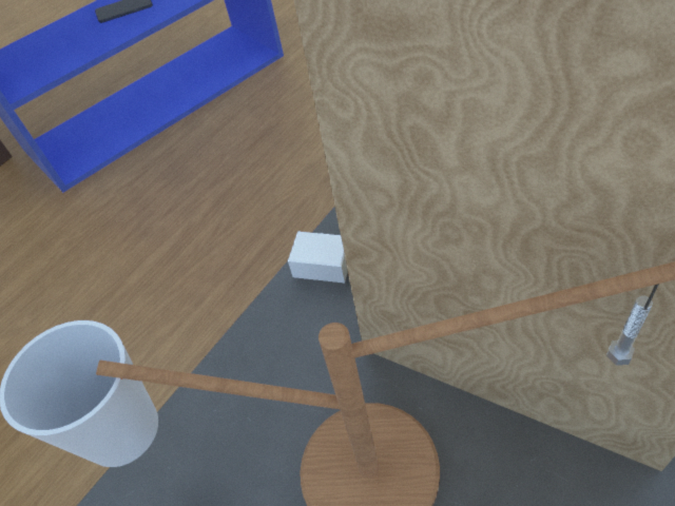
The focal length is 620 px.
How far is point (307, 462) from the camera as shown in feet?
1.640

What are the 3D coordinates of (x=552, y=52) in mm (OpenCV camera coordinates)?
(89, -83, 252)

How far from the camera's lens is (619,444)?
0.471 meters

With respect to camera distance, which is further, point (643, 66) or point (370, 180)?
point (370, 180)

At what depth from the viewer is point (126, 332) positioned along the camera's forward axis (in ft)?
4.459

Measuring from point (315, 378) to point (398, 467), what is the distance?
0.114m

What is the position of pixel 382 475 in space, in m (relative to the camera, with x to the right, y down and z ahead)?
(0.036, 0.176, 0.485)

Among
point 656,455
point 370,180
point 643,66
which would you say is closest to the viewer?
point 643,66

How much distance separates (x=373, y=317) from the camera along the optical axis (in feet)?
1.684

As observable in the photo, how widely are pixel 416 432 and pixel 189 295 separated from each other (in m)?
0.982

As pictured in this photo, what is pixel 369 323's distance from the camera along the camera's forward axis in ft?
1.721

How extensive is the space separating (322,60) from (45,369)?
0.874 ft

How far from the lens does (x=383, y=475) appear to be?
485mm

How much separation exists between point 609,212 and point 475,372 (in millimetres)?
231

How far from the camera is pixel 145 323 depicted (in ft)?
4.489

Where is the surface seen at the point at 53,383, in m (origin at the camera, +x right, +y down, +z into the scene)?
(-0.188, 0.086, 0.413)

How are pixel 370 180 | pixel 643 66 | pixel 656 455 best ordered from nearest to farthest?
pixel 643 66, pixel 370 180, pixel 656 455

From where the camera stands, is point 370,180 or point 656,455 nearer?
point 370,180

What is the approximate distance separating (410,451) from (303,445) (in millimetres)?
93

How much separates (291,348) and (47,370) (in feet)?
0.748

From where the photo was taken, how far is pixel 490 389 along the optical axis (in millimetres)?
508

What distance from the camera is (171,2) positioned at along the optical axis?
1.646 m
